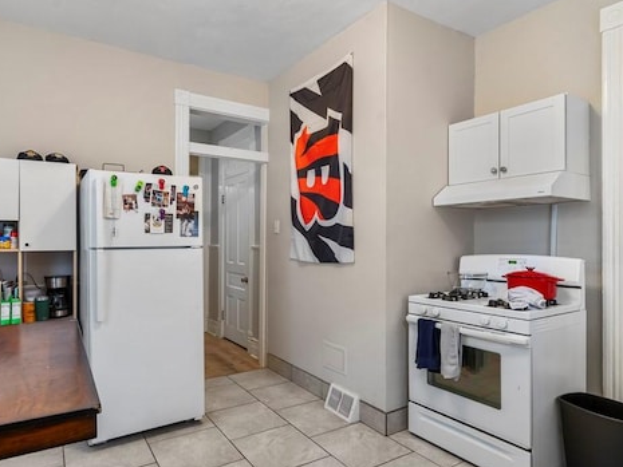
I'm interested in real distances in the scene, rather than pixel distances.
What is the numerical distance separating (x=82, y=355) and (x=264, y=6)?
244 centimetres

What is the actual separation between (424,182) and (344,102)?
80 cm

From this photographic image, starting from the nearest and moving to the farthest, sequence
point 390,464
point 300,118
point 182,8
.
point 390,464, point 182,8, point 300,118

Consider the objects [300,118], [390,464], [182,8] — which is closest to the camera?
[390,464]

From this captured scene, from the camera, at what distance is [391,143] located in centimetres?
270

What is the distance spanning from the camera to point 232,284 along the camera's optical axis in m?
4.81

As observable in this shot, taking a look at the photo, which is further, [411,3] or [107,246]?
[411,3]

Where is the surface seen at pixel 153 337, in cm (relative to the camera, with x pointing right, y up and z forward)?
(-102, -68, 249)

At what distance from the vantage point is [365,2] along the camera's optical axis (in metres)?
2.72

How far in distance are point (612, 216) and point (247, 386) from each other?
2806 mm

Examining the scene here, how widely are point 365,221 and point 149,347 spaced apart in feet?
5.44

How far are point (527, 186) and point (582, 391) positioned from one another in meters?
1.20

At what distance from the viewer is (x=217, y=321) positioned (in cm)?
512

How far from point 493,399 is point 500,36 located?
2.49 metres

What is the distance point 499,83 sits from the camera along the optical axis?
3.07 meters

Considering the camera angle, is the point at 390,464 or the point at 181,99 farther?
the point at 181,99

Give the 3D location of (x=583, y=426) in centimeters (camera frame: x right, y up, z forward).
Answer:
(130, -93, 200)

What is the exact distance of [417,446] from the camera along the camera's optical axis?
2.45 meters

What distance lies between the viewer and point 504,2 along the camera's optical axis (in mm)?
2790

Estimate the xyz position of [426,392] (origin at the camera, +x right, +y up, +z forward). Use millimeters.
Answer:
(704, -991, 2504)

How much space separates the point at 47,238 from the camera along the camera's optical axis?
2.56 m

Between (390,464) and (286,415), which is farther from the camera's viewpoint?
(286,415)

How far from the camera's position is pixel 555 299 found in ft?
7.82
